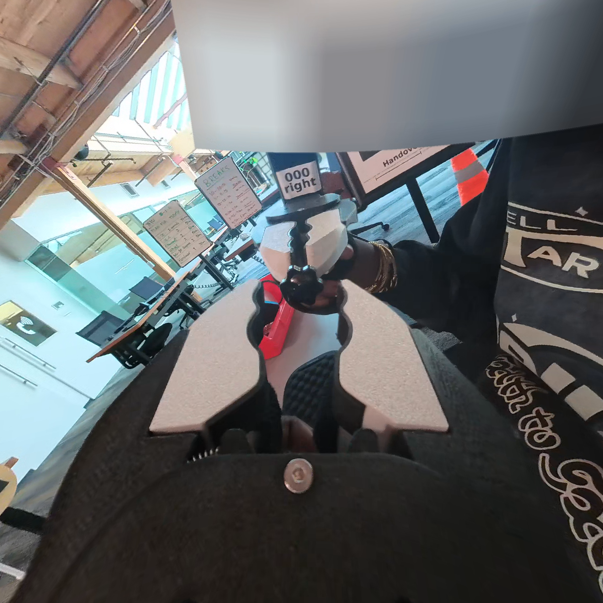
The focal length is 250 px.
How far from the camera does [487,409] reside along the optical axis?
65 millimetres

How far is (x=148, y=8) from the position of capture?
2.905m

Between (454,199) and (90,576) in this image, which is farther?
(454,199)

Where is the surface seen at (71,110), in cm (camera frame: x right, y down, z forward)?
(-299.9, -249.9, 330.3)

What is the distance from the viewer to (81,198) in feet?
13.013

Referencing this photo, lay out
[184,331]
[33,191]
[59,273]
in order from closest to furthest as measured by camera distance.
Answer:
1. [184,331]
2. [33,191]
3. [59,273]

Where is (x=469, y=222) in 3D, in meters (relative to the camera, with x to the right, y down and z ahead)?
(0.213, -0.100, 0.320)

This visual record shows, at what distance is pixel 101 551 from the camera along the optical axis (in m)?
0.041

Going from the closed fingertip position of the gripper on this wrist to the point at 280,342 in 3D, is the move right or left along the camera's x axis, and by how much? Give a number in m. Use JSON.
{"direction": "left", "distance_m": 0.044}

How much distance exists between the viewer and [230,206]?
1470 mm

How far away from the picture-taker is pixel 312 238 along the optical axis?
163 millimetres

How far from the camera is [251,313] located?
10.0 centimetres

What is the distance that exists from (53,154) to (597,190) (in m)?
5.569

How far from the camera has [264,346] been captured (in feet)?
1.696

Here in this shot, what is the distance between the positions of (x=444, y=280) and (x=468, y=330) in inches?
2.99

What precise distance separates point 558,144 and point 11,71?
194.34 inches

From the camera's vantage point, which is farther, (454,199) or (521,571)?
(454,199)

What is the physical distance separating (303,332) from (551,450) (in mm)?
401

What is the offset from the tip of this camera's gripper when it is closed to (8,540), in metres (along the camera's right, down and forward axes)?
(-2.712, 2.217, 2.195)

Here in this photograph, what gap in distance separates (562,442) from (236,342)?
0.871 ft

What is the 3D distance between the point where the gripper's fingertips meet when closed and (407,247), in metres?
0.273

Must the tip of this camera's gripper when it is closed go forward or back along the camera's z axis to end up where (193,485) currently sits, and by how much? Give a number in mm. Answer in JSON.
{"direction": "back", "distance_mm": 95}

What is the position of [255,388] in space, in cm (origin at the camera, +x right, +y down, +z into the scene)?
(-1.3, 2.4, 7.1)

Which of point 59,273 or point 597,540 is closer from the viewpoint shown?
point 597,540

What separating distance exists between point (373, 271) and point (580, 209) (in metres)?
0.164

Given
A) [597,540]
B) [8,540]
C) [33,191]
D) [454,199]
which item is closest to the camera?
[597,540]

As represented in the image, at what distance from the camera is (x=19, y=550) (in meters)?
2.083
